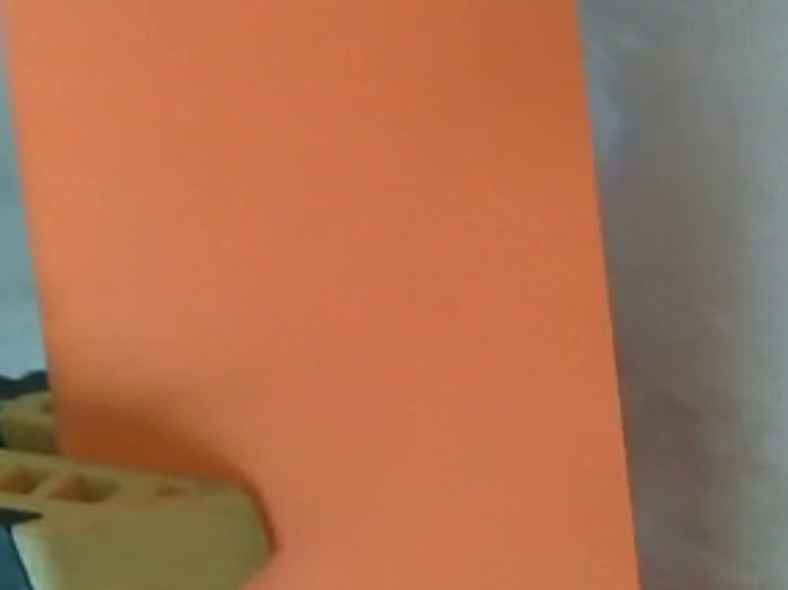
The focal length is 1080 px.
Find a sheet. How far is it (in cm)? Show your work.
Location: (328, 281)
Edges: (57, 422), (613, 354)
Apparent size = √((613 − 57)² + (422 − 354)²) = 560 px
Real size ≈ 10.2 cm
Distance from the camera = focal length × real size ÷ apparent size = 1080 × 10.2 ÷ 560 = 19.7 cm
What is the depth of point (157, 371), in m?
0.189
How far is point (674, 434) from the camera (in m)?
0.221
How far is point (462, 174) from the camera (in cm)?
17.7
